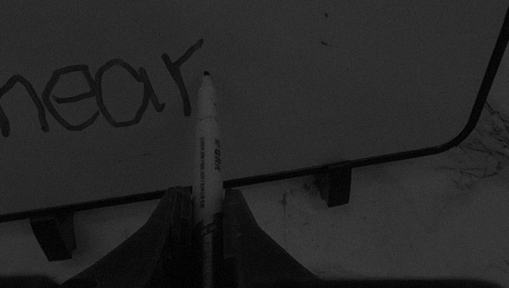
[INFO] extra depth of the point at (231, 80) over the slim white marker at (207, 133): 1.6 in
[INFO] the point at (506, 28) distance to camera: 8.2 in
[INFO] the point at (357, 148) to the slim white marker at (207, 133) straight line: 4.3 in
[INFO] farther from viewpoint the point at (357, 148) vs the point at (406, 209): The point at (406, 209)
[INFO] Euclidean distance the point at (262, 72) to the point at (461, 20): 3.6 in
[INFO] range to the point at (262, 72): 8.0 in
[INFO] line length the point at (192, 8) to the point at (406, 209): 7.3 in
